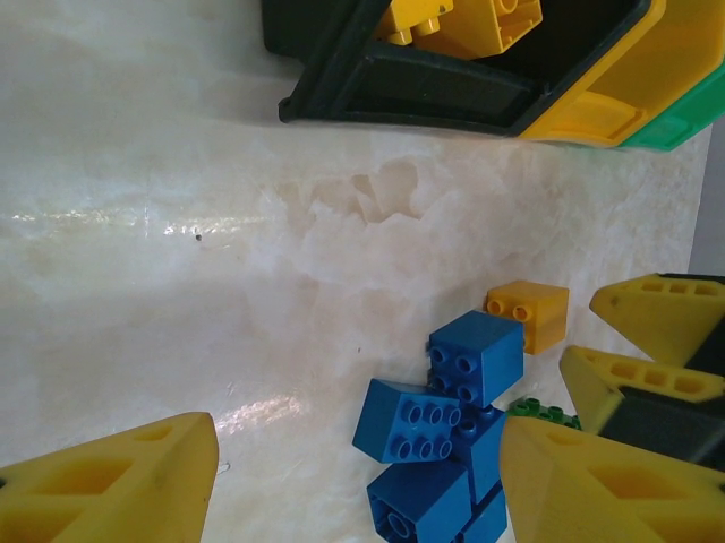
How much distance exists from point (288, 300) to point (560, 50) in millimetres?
143

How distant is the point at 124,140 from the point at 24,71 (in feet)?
0.084

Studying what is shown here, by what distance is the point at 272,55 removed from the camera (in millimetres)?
148

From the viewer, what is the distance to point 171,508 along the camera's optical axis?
0.074 m

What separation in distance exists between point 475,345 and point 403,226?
0.065 m

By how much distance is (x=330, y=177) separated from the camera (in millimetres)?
172

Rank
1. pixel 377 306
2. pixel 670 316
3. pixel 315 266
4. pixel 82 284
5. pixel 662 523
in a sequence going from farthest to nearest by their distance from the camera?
pixel 670 316
pixel 377 306
pixel 315 266
pixel 82 284
pixel 662 523

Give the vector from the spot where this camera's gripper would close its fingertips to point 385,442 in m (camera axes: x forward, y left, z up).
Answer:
(0.096, -0.012, -0.038)

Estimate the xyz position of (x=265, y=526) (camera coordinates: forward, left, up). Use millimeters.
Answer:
(177, 36, -101)

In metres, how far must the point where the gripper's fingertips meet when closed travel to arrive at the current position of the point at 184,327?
0.076

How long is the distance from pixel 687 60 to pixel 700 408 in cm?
18.7

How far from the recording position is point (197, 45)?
132mm

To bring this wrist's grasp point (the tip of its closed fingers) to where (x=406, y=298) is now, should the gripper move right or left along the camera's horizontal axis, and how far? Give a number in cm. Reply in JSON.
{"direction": "right", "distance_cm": 2.4}

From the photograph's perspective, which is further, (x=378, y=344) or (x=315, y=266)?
(x=378, y=344)

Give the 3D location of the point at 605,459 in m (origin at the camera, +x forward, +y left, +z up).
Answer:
(0.072, -0.041, -0.030)

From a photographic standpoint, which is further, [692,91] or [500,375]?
[692,91]

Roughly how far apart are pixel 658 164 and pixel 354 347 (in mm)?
419

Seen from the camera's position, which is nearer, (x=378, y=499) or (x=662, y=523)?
(x=662, y=523)

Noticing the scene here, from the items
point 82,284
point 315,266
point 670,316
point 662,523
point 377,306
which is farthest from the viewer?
point 670,316

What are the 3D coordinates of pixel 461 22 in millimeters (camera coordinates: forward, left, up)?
(161, -39, 92)

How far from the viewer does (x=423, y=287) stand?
0.220 metres

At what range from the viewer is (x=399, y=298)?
0.690 feet

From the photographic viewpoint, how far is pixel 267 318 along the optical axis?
0.535ft

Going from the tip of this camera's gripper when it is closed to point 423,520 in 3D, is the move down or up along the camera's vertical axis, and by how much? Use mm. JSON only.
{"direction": "down", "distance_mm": 74}

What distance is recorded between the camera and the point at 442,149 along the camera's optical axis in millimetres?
214

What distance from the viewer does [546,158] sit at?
0.285 metres

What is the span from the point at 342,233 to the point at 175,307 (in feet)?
0.234
